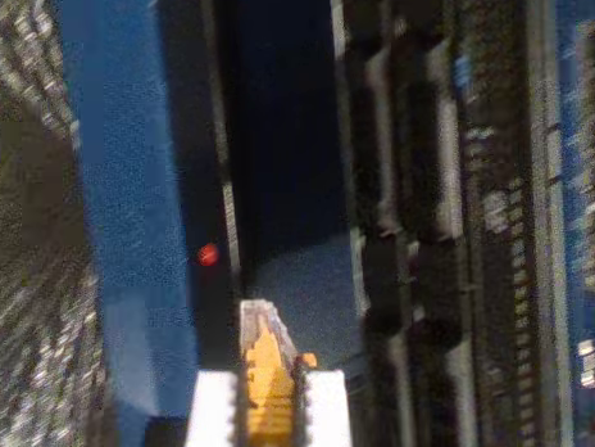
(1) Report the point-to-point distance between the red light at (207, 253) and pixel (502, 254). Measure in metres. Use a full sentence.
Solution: The 3D distance between the red light at (207, 253) and pixel (502, 254) comes to 0.194 m.
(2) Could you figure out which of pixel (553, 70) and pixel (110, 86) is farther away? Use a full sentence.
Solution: Measured from the camera, the farther of pixel (553, 70) and pixel (110, 86) is pixel (110, 86).
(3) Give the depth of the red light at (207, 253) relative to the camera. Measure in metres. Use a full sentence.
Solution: From the lens, the red light at (207, 253) is about 0.431 m away.
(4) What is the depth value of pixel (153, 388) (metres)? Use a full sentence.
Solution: The estimated depth of pixel (153, 388) from the camera is 0.438 m.
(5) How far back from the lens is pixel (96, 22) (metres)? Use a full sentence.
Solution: Pixel (96, 22) is at a depth of 0.387 m.
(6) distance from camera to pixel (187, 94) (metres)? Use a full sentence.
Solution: Measured from the camera, pixel (187, 94) is 0.414 m away.
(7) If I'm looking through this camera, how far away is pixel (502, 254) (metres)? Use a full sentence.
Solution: The distance from the camera to pixel (502, 254) is 0.280 m.
